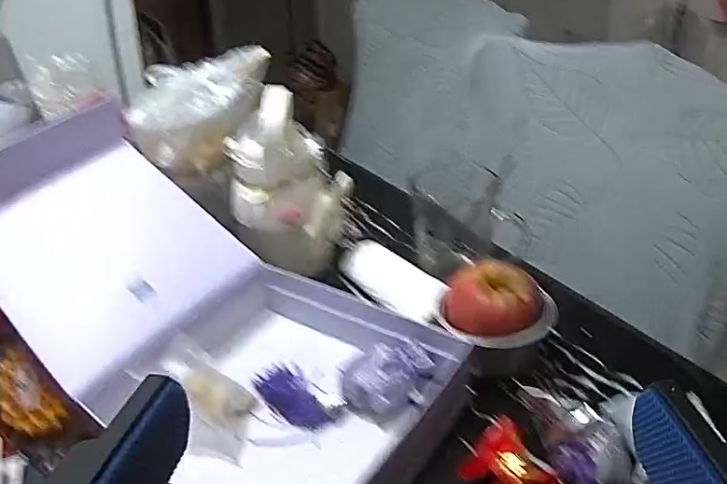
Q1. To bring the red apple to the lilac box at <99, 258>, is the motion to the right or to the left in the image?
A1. left

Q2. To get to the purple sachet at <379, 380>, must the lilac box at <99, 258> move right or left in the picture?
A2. right

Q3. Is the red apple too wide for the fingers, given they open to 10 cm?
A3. no

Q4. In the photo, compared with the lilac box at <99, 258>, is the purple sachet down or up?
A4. down

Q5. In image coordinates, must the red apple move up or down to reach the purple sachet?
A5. down

